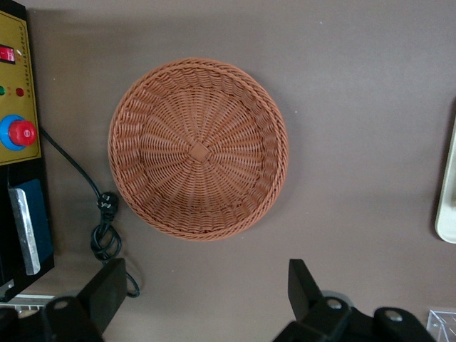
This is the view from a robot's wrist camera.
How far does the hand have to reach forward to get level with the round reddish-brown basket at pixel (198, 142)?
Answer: 32.5 cm
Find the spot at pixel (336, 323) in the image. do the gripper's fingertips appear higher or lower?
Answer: higher
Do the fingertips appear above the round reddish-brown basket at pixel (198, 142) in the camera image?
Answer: no
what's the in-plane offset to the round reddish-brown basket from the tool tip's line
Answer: left: 4.0 cm and up: 5.5 cm
